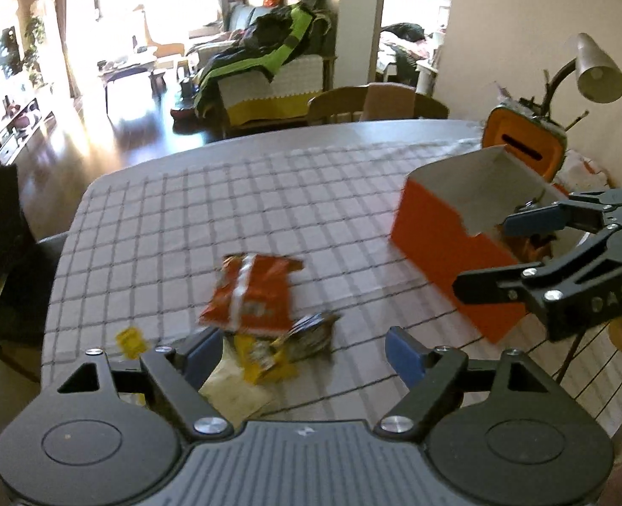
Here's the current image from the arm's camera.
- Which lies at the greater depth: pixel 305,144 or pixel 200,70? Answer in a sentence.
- Pixel 200,70 sits farther back.
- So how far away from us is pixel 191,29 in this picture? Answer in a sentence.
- It's roughly 343.4cm from the lens.
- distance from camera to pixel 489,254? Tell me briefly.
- Roughly 29.8cm.
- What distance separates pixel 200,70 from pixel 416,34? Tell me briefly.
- Around 250.5cm.
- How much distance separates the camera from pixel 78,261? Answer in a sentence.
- The depth is 38.6cm.
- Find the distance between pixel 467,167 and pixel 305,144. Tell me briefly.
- Straight line: 32.3cm.
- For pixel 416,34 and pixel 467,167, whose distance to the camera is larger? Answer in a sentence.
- Pixel 416,34, it's more distant.
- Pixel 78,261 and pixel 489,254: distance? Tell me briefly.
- ~54.6cm
